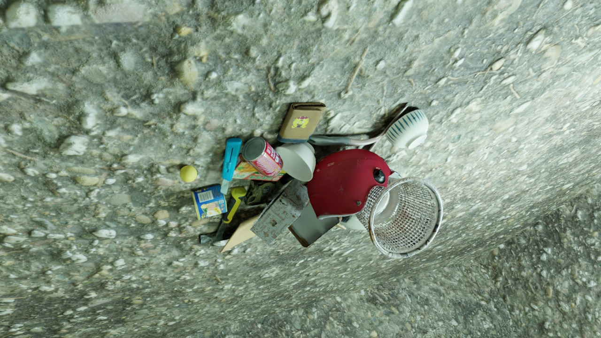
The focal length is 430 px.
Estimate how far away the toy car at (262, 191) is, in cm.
124.0
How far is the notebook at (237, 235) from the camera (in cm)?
141.6
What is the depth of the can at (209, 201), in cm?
117.3
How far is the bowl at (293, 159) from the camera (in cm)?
107.7
